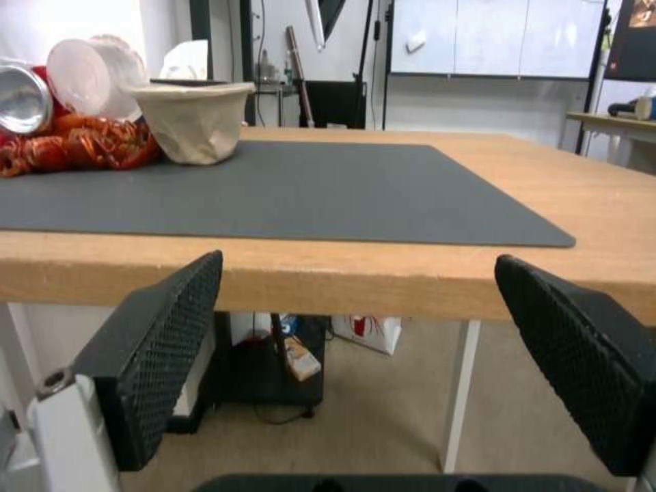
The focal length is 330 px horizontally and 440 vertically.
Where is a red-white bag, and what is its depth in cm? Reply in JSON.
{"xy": [374, 332], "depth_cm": 144.5}
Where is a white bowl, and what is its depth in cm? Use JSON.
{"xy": [195, 121], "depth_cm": 36.4}
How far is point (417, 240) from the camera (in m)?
0.231
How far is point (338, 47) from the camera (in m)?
2.652
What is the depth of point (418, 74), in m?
2.462
